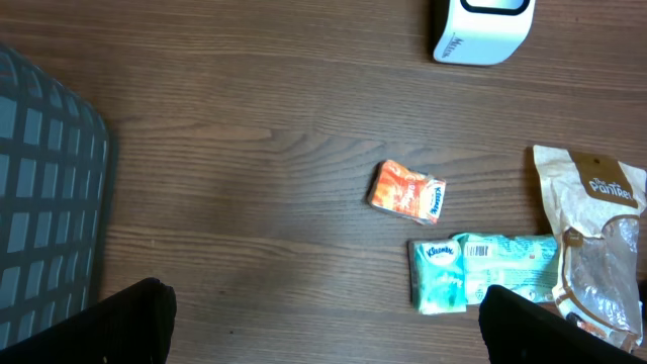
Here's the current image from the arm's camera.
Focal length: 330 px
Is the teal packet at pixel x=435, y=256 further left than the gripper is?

no

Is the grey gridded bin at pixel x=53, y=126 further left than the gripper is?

yes

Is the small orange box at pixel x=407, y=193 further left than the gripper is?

no

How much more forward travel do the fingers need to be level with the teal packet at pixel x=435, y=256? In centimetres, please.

Along where the gripper points, the separation between its tips and the teal packet at pixel x=435, y=256 is 20.6 cm.

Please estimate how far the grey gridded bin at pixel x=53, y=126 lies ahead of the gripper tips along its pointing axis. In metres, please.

The axial distance from the jaws to the grey gridded bin at pixel x=53, y=126 is 0.162 m.

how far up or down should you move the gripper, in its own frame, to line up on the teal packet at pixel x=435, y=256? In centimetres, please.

The gripper's vertical error to the teal packet at pixel x=435, y=256, expressed in its own frame, is 14.9 cm down.

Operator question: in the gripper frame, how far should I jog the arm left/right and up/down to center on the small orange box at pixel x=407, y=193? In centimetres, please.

In the end effector's frame, pointing the fingers straight at the small orange box at pixel x=407, y=193 calls for a shift of 8.7 cm to the right and 9.1 cm down.

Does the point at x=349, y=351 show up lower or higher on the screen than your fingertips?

The point at x=349, y=351 is lower in the 2D image.

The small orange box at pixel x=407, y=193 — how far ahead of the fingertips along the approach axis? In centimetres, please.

The axial distance from the jaws to the small orange box at pixel x=407, y=193 is 23.7 cm.

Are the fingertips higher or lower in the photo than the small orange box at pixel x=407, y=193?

In the photo, the fingertips appear lower than the small orange box at pixel x=407, y=193.

